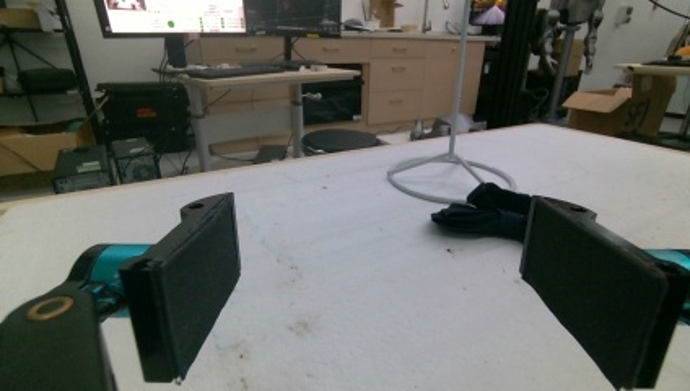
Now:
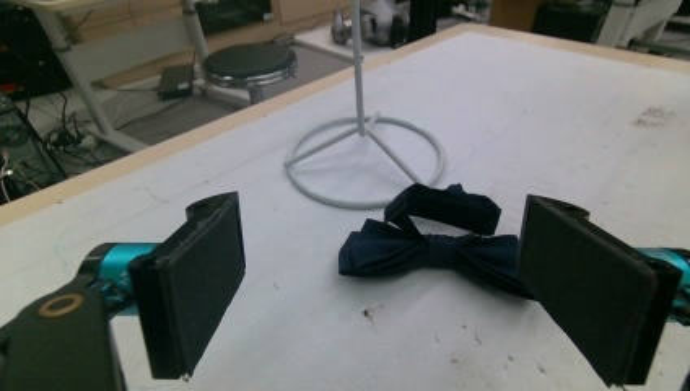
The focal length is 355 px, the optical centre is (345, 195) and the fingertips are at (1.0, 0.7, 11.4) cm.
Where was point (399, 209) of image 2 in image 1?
[478, 193]
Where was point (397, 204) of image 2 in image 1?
[477, 191]
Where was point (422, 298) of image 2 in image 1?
[492, 250]
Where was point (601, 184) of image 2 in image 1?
[656, 218]
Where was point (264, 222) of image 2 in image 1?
[371, 199]
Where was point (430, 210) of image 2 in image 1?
[503, 201]
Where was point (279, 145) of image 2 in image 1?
[381, 165]
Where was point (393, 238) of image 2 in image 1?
[473, 210]
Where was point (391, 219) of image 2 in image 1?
[471, 200]
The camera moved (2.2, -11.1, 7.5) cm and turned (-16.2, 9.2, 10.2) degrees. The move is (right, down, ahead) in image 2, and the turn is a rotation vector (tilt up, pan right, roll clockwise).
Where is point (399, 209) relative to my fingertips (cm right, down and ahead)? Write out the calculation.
Match in image 1: (478, 193)
Lens distortion: small
With the camera's turn undone = (478, 193) rotated by (16.2, -9.2, -10.2) degrees = (410, 73)
Parallax in y = 73 - 209 = -136 px
Pixels from centre = 73 - 195 = -122 px
Depth = (focal length · move down - pixels from centre · move ahead) / parallax = (355 · (-11.1) - (-122) · 7.5) / (-136) = (-3940.5 - (-915)) / (-136) = -3025.5 / (-136) = 22.2 cm
Right of the camera = (x - centre x) · depth / focal length = (399 - 345) · 22.2 / 355 = 3.4 cm
Down from the camera = (y - centre y) · depth / focal length = (209 - 195) · 22.2 / 355 = 0.9 cm
From the fingertips = (right, down, depth) - fingertips = (3.4, 0.9, 22.2) - (1.0, 0.7, 11.4) = (2.4, 0.2, 10.8) cm
Would closing now pinch that exact spot? no
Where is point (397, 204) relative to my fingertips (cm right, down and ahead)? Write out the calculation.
Match in image 1: (477, 191)
Lens distortion: small
With the camera's turn undone = (477, 191) rotated by (16.2, -9.2, -10.2) degrees = (409, 71)
Parallax in y = 71 - 204 = -133 px
Pixels from centre = 71 - 195 = -124 px
Depth = (focal length · move down - pixels from centre · move ahead) / parallax = (355 · (-11.1) - (-124) · 7.5) / (-133) = (-3940.5 - (-930)) / (-133) = -3010.5 / (-133) = 22.6 cm
Right of the camera = (x - centre x) · depth / focal length = (397 - 345) · 22.6 / 355 = 3.3 cm
Down from the camera = (y - centre y) · depth / focal length = (204 - 195) · 22.6 / 355 = 0.6 cm
From the fingertips = (right, down, depth) - fingertips = (3.3, 0.6, 22.6) - (1.0, 0.7, 11.4) = (2.3, -0.1, 11.2) cm
Would closing now pinch that exact spot? no
